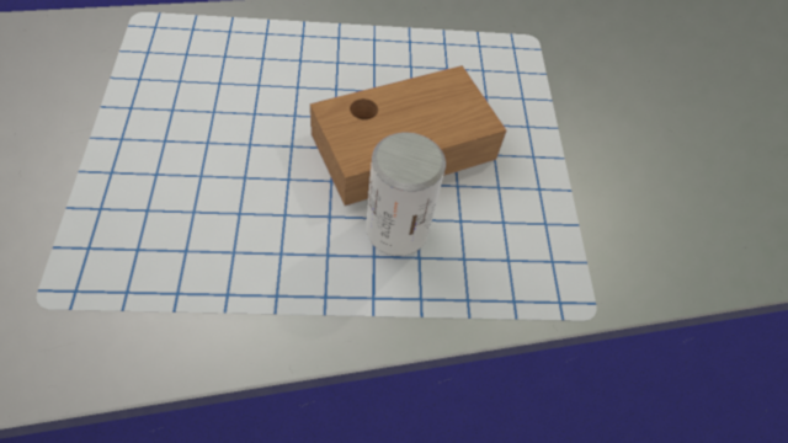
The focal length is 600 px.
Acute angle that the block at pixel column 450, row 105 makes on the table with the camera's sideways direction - 24°
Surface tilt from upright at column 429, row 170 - 89°
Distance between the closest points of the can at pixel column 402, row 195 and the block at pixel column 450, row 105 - 1.5 cm
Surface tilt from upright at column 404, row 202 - 0°
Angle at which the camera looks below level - 57°
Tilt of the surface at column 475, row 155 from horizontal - 90°
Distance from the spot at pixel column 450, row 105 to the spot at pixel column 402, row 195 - 18.8 cm
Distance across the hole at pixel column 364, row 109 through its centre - 3.1 cm
